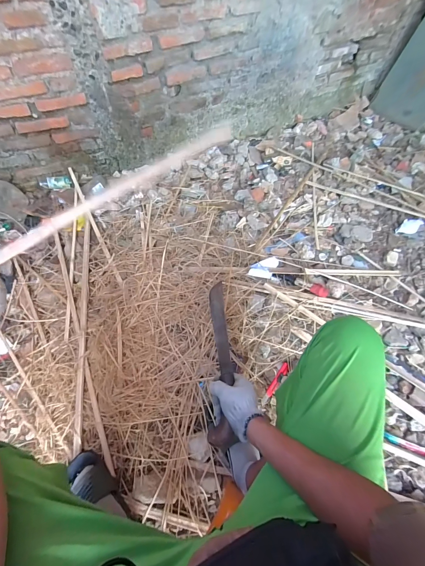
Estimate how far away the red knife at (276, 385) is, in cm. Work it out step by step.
Edges: (288, 364), (262, 403)
True span across the line of sight ≈ 15.1 cm
Apparent span = √((288 - 262)² + (403 - 364)²) = 47 px
Focal length ≈ 270 px
Depth = focal length × true span / apparent span = 270 × 15.1 / 47 = 86.7 cm
